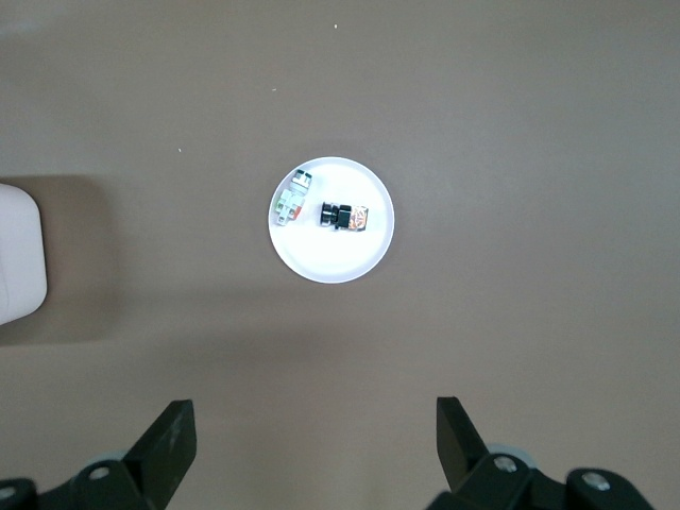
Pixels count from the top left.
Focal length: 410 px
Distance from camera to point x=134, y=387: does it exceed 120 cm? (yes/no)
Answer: No.
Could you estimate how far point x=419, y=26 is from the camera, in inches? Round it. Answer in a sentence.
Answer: Seen from the camera, point x=419, y=26 lies at a depth of 24 in.
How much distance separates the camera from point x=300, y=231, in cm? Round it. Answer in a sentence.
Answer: Measured from the camera, point x=300, y=231 is 62 cm away.
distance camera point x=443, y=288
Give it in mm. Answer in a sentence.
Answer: The camera sees point x=443, y=288 at a depth of 626 mm.
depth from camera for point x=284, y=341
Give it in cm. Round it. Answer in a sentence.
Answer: Along the camera's viewing axis, point x=284, y=341 is 63 cm out.
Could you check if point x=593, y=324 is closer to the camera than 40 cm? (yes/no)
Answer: No.
